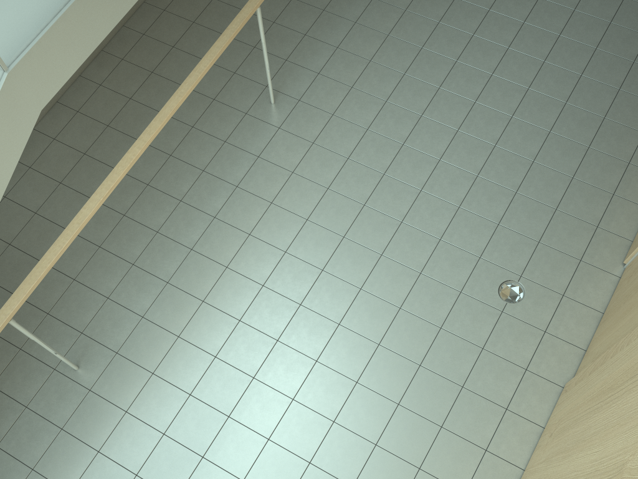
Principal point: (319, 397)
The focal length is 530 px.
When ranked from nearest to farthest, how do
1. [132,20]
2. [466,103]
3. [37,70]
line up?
[37,70]
[466,103]
[132,20]

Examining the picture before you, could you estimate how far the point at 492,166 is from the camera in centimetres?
413

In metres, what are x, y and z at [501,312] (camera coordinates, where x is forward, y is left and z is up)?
(3.77, -1.30, 0.61)

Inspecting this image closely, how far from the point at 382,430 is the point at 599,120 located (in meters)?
3.09

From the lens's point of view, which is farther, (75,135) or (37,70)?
(75,135)

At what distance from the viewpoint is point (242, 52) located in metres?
4.60

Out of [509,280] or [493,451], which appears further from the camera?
[509,280]

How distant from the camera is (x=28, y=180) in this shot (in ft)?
14.1

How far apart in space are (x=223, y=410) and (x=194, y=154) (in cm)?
219

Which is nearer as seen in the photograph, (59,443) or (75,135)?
(59,443)

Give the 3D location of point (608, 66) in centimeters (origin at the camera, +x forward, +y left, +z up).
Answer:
(437, -239, 273)

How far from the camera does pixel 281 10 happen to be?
15.5 feet

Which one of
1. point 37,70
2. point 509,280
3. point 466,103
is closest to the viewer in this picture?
point 37,70

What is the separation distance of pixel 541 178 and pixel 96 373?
3.65m

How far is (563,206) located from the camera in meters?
4.00

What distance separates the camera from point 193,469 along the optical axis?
353 cm

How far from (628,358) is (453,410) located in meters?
1.20

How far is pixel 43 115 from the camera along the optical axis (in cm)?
449

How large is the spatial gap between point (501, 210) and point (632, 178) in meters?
1.04

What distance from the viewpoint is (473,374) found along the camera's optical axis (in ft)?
11.9

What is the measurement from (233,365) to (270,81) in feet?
7.68

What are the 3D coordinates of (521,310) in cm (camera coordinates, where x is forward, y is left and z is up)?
(376, -144, 62)

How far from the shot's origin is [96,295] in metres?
3.96
